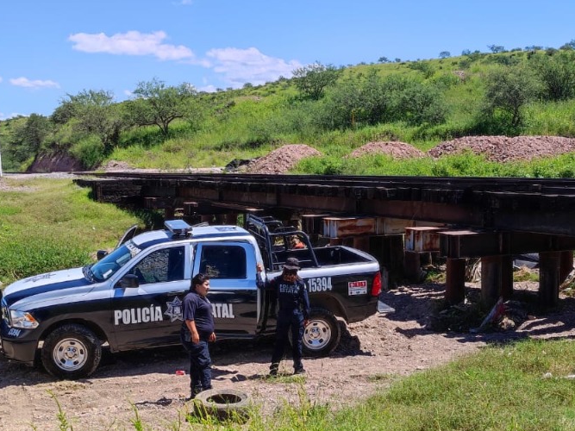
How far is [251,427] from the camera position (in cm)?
552

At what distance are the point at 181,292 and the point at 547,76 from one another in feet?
126

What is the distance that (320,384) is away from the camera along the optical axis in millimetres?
9203

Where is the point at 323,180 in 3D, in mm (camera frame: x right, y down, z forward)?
(877, -839, 18581)

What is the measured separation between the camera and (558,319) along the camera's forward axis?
473 inches

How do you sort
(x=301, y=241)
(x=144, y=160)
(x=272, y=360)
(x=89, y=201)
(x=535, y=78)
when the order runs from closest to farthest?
(x=272, y=360), (x=301, y=241), (x=89, y=201), (x=535, y=78), (x=144, y=160)

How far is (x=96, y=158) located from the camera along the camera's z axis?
55996 millimetres

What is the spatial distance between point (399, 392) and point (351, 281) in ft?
9.55

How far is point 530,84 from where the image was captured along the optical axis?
38.0m

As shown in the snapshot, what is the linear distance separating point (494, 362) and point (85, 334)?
512 cm

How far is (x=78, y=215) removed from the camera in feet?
80.7

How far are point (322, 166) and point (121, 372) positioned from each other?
20.8 meters

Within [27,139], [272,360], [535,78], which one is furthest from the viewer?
[27,139]

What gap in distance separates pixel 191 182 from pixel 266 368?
13.0m

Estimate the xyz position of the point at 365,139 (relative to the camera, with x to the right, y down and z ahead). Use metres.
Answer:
(4.06, -3.94, 39.82)

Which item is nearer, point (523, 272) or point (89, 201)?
point (523, 272)

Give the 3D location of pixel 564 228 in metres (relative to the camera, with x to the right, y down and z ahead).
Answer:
(3.93, 0.19, 10.88)

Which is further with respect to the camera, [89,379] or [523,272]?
[523,272]

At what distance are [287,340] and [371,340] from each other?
1.95 metres

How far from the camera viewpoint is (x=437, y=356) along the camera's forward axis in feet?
34.4

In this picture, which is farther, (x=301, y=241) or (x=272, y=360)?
(x=301, y=241)

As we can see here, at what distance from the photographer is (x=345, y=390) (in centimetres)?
885

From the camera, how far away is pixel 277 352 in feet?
31.5
